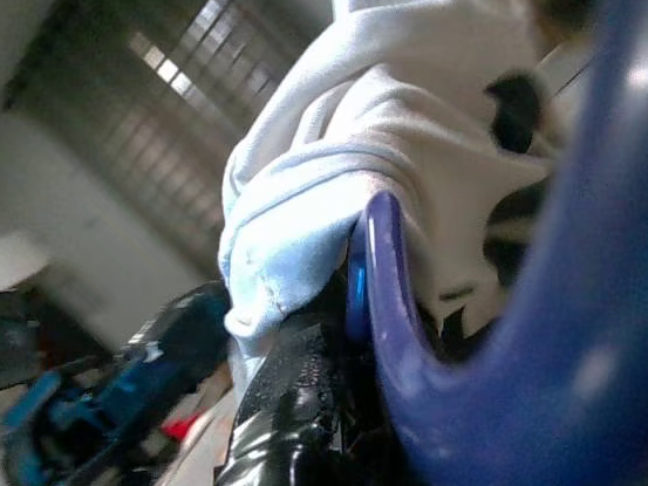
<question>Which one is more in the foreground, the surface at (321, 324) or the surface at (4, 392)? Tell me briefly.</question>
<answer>Going with the surface at (321, 324).</answer>
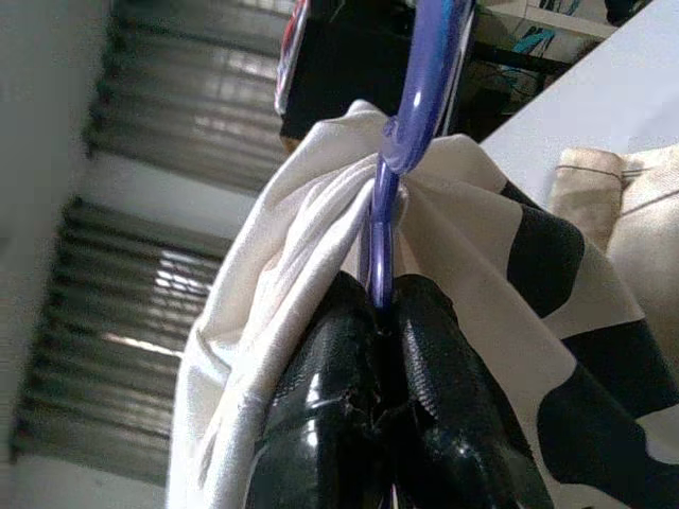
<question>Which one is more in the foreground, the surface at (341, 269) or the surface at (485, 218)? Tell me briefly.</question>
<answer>Going with the surface at (341, 269).</answer>
